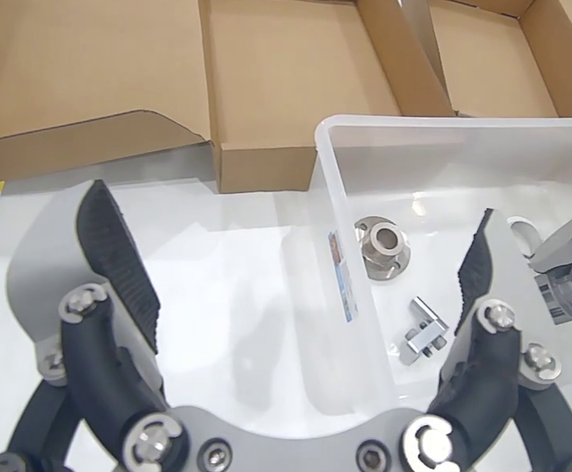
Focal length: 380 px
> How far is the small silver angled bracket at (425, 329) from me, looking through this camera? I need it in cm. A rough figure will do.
30 centimetres
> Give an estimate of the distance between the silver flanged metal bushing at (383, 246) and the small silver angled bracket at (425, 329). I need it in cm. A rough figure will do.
7 centimetres
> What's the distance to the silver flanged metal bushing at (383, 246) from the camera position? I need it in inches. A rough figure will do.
13 inches
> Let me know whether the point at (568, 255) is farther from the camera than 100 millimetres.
yes
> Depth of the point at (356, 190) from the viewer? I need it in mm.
344 millimetres
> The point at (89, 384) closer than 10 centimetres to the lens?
yes
